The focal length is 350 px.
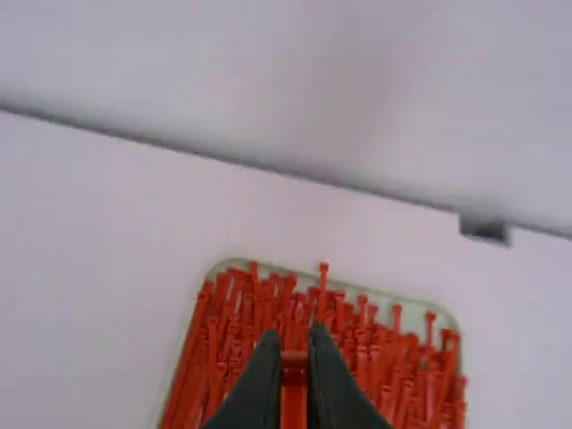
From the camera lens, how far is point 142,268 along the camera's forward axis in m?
0.344

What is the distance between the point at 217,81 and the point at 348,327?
274 mm

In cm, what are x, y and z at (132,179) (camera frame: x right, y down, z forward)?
(-18.1, -4.3, 39.0)

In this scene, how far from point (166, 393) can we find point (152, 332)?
0.178 ft

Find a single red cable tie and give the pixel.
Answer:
(294,392)

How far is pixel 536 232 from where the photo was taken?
436 millimetres

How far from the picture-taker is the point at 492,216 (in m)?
0.448

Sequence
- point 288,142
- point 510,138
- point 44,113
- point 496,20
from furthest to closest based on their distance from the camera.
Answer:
point 44,113, point 288,142, point 510,138, point 496,20

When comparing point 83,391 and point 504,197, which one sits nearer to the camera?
point 83,391

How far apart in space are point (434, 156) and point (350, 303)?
18.4 centimetres

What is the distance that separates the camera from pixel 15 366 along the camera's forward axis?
0.291 m

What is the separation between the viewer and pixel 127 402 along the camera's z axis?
290 millimetres

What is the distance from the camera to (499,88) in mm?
298

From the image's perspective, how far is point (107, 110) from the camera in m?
0.410

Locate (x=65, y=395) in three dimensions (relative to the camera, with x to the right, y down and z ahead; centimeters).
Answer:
(-18.9, 14.7, 28.7)

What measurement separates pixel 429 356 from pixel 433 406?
44 millimetres

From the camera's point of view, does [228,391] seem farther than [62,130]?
No

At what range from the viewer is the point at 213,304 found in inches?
13.03
